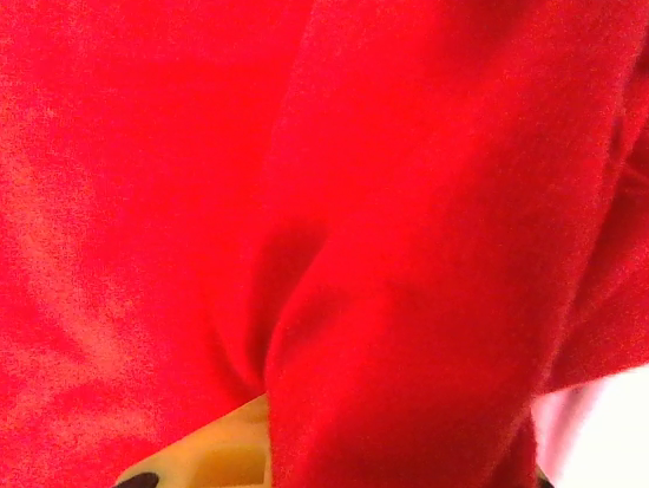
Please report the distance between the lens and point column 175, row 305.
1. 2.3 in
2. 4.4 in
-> 2.
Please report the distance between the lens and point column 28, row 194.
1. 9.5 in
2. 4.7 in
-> 2.
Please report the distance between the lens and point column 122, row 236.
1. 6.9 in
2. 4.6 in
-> 2.
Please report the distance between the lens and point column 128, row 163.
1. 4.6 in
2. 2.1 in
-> 1.
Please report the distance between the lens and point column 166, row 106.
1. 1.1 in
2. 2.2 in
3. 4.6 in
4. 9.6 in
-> 3.
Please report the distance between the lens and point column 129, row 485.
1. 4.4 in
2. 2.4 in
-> 2.
